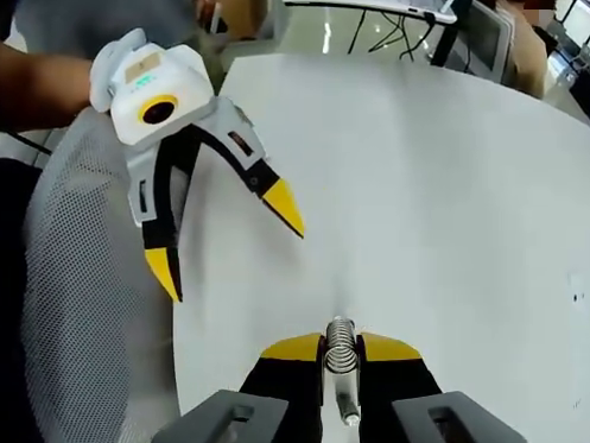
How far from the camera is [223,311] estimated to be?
0.807 ft

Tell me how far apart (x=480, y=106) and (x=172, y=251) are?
1.752 ft

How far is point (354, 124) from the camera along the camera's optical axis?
0.330 meters

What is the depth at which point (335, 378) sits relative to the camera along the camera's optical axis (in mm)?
212

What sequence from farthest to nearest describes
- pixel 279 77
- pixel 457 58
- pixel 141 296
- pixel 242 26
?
1. pixel 242 26
2. pixel 457 58
3. pixel 279 77
4. pixel 141 296

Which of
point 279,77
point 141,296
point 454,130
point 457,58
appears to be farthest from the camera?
point 457,58

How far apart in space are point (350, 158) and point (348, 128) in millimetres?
53

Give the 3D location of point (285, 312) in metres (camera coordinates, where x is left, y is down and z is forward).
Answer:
(0.011, 0.091, 0.242)

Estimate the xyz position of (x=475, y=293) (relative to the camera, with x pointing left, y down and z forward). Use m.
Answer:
(-0.206, 0.085, 0.228)

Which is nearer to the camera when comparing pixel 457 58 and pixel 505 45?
pixel 505 45

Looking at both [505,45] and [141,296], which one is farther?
[505,45]

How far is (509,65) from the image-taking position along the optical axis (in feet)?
1.713

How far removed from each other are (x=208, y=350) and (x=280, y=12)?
2587 millimetres

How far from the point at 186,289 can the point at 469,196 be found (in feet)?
1.216

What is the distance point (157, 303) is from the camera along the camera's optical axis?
26.1 centimetres

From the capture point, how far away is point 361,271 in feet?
0.826

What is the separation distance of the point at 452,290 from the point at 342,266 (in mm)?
131

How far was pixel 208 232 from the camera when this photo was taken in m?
0.282

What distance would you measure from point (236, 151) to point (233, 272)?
134 mm

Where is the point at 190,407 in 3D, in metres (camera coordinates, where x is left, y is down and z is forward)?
(0.126, 0.202, 0.205)

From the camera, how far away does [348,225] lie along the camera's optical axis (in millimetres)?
273

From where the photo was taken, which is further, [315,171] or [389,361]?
[315,171]

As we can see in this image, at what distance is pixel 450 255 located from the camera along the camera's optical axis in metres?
0.249
